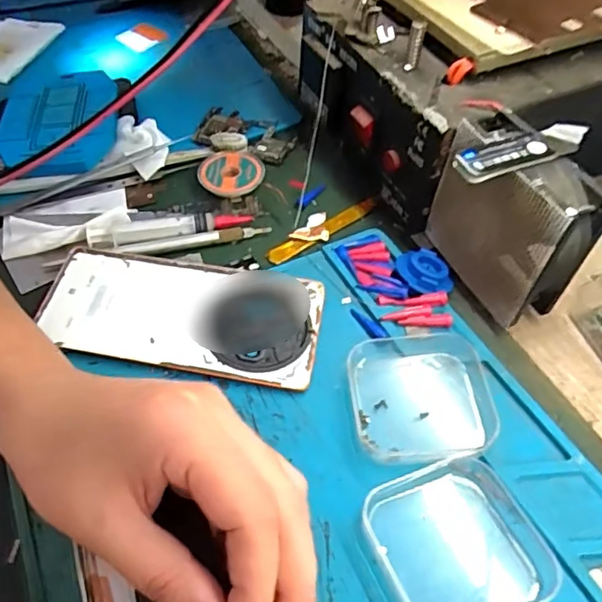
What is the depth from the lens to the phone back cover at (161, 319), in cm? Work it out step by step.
Opposite edges: (46, 293), (317, 337)
Physical size across the line of sight ~ 15.8 cm
Size in the image = sqrt((317 - 46)**2 + (337 - 293)**2) = 275 px
Focal length ~ 580 px
Depth = focal length * physical size / size in the image = 580 * 15.8 / 275 = 33.3 cm
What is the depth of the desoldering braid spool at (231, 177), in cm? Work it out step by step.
Opposite edges: (197, 174), (265, 174)
Physical size across the line of sight ~ 4.8 cm
Size in the image = 265 - 197 = 68 px
Depth = focal length * physical size / size in the image = 580 * 4.8 / 68 = 40.9 cm
